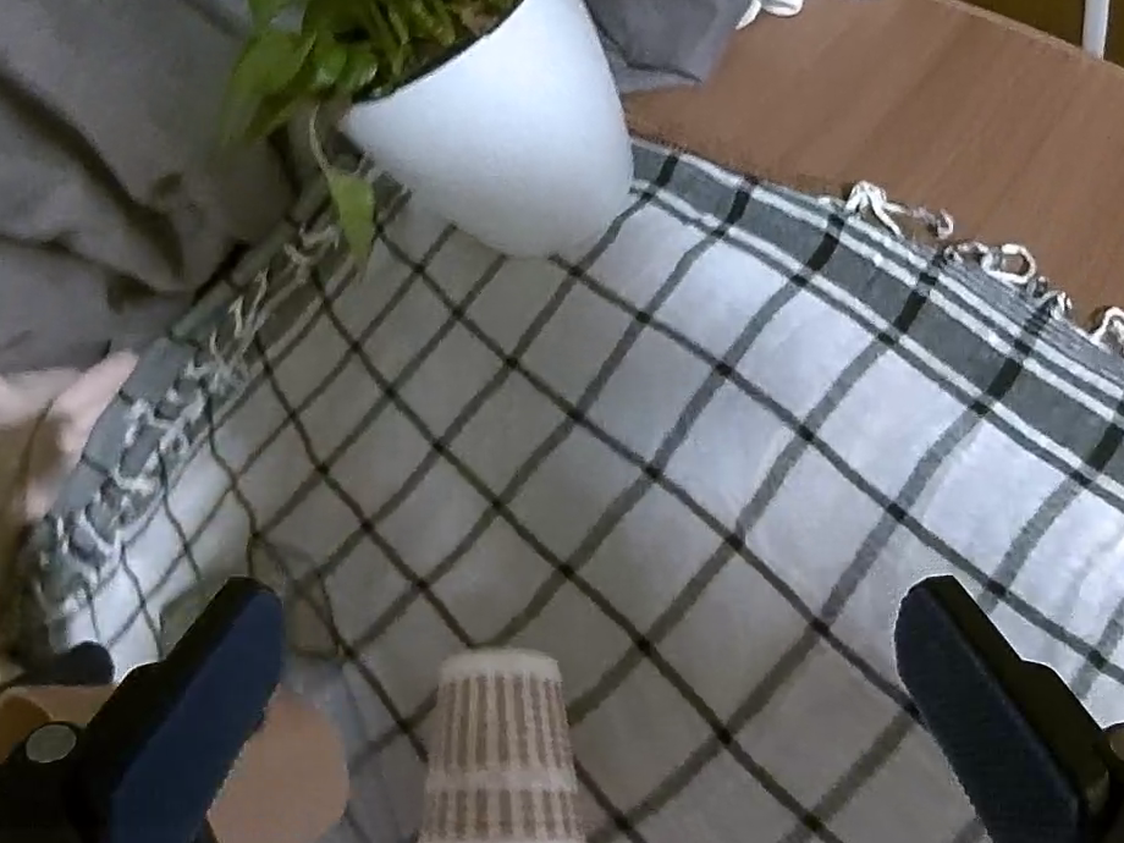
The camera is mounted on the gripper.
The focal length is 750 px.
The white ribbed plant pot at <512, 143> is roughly 12 cm across.
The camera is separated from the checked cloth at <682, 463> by 34 cm.
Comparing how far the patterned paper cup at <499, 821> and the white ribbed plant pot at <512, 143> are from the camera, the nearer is the patterned paper cup.
